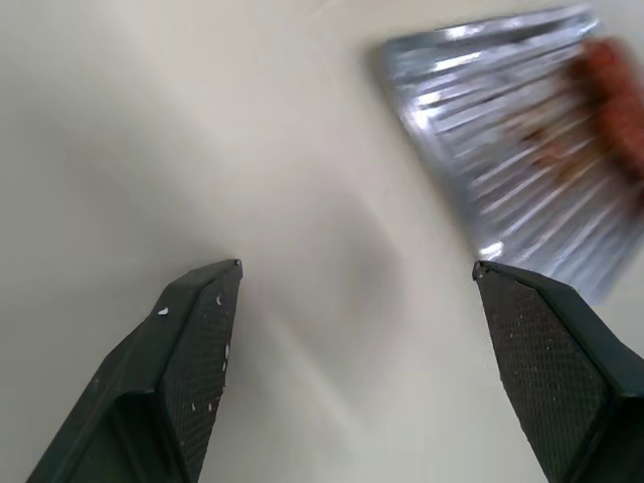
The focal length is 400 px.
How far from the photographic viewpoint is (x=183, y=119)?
102 mm

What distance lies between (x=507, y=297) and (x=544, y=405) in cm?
2.3

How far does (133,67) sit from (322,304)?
78 millimetres

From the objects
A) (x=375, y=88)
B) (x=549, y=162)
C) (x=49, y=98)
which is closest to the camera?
(x=49, y=98)

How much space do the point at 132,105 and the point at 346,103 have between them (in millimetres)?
68

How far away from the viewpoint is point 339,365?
0.111 m

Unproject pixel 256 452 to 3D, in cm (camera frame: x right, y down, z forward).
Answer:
(-1.5, 4.9, 9.2)

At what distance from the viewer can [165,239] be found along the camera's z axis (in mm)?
93

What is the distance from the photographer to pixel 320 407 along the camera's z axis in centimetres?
10.5

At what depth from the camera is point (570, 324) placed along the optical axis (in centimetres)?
6.6

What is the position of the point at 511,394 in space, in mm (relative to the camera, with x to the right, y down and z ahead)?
(40, 32, 83)

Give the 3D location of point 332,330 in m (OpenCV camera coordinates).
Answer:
(0.003, 0.025, 0.112)

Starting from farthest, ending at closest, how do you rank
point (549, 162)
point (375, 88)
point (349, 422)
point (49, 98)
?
1. point (549, 162)
2. point (375, 88)
3. point (349, 422)
4. point (49, 98)

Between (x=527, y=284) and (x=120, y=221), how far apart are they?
8.7 centimetres

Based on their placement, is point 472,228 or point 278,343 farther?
point 472,228

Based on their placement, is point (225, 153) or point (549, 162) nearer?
point (225, 153)

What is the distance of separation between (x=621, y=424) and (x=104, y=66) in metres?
0.123

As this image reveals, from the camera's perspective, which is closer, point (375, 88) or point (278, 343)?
point (278, 343)

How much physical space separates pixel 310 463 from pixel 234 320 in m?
0.041

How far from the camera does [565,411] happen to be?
65mm

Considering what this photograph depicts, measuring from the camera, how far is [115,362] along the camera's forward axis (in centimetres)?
6.2

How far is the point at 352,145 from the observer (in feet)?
0.433

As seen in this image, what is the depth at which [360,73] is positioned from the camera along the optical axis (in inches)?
5.56
